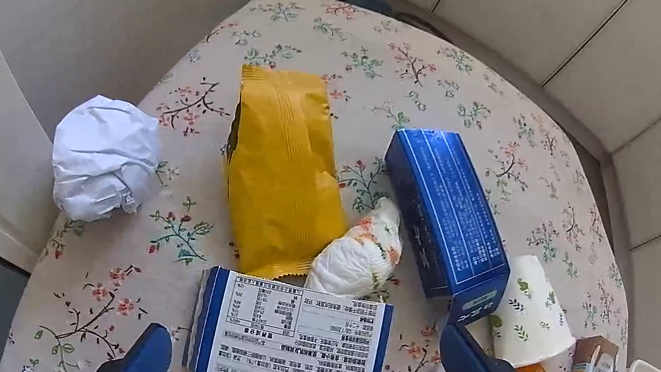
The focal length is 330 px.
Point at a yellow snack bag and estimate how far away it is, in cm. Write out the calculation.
Pixel: (282, 181)
Edge pixels: (226, 176), (333, 161)
Size in pixels = sqrt((333 - 226)^2 + (176 - 161)^2) = 108 px
True size ≈ 6.6 cm
Depth = focal length * true size / size in pixels = 330 * 6.6 / 108 = 20.2 cm
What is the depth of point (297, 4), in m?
0.299
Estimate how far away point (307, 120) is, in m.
0.187
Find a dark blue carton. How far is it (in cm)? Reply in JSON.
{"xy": [446, 215], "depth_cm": 19.2}
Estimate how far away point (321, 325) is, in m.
0.156
